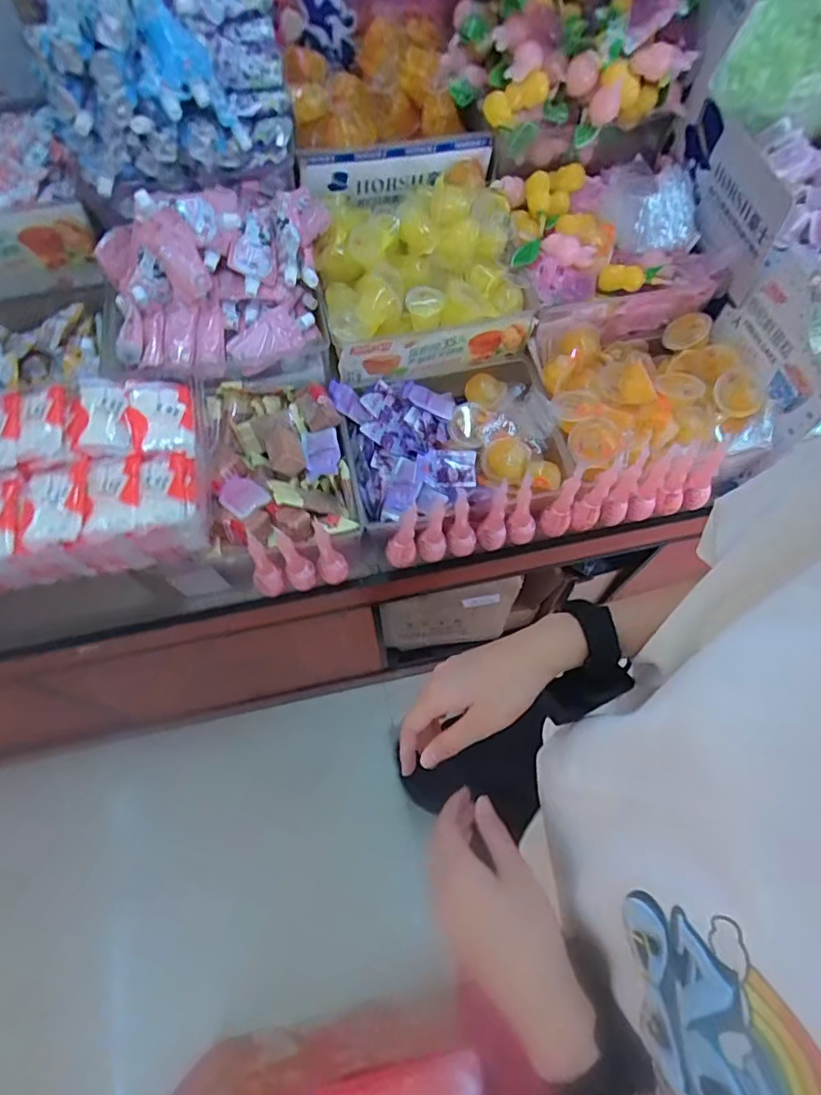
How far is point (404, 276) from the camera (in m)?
0.774
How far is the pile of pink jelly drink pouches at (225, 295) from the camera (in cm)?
74.7
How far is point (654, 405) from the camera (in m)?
0.818
